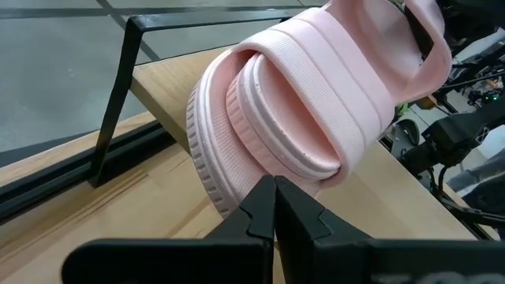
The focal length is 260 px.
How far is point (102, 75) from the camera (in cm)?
134.9
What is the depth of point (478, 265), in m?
0.036
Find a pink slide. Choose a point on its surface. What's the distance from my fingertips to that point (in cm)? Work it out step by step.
Where the fingertips would meet: pixel (277, 189), depth ~ 11.0 cm
Pink slide: pixel (297, 95), depth ~ 12.9 cm
Ahead = object depth - fingertip depth = 12.9 - 11.0 = 1.9 cm
Right of the fingertips ~ 1.1 cm
Down from the fingertips ~ -4.4 cm
Straight-line distance = sqrt(ahead**2 + right**2 + down**2) = sqrt(1.9**2 + 1.1**2 + (-4.4)**2) = 4.9 cm
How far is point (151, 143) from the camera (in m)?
0.287
